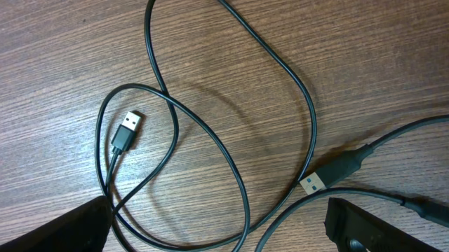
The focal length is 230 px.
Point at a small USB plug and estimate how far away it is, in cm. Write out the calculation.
Pixel: (122, 142)
Opposite edges: (116, 152), (135, 114)
Span in the image = √((135 - 116)² + (152 - 114)²) = 42 px
Physical span ≈ 3.4 cm
Distance = focal length × physical span / span in the image = 230 × 3.4 / 42 = 18.6 cm
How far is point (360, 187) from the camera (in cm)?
15.7
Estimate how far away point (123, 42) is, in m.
0.183
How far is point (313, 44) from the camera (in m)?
0.161
